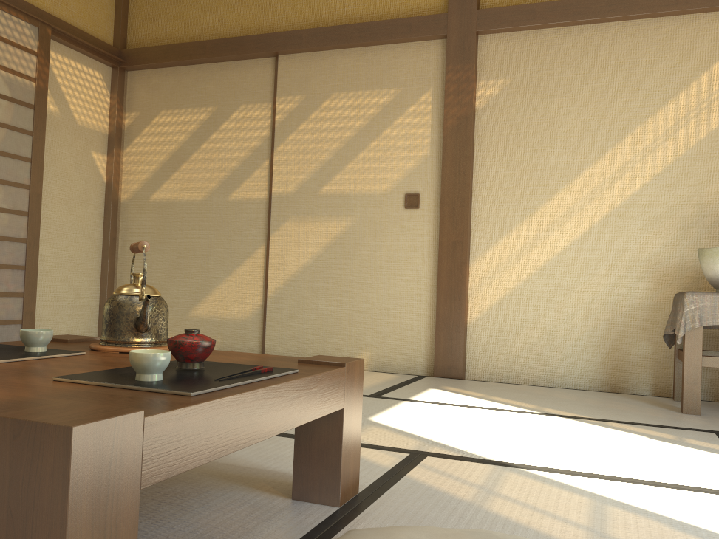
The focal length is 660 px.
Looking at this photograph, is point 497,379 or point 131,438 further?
point 497,379

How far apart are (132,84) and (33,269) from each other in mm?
1749

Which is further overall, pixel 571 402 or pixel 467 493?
pixel 571 402

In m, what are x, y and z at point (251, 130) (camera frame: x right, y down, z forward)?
(-0.80, -1.03, 4.87)

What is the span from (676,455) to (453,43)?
292cm

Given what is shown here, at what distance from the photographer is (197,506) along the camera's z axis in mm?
1545

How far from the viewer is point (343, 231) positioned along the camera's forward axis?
4.54 m

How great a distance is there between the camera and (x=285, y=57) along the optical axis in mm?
4769

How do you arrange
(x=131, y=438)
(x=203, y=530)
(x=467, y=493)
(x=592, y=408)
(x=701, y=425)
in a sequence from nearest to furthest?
1. (x=131, y=438)
2. (x=203, y=530)
3. (x=467, y=493)
4. (x=701, y=425)
5. (x=592, y=408)

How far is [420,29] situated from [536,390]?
2.43m

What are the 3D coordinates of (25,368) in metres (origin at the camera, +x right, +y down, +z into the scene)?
(-0.68, 0.20, 1.33)

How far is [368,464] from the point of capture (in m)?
1.99

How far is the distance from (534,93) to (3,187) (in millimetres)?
3435

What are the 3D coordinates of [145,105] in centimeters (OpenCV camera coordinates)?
(-170, -131, 523)

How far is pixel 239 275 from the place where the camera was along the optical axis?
485 centimetres

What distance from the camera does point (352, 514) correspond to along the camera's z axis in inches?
60.6

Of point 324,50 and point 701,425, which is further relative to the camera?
point 324,50

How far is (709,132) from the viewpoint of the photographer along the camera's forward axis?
12.3 ft

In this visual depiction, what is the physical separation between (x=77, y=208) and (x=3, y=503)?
452 cm

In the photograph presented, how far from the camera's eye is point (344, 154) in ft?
15.0

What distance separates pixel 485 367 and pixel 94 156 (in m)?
3.35

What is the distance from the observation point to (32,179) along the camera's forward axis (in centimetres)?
442

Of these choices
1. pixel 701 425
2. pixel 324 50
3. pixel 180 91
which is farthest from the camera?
pixel 180 91
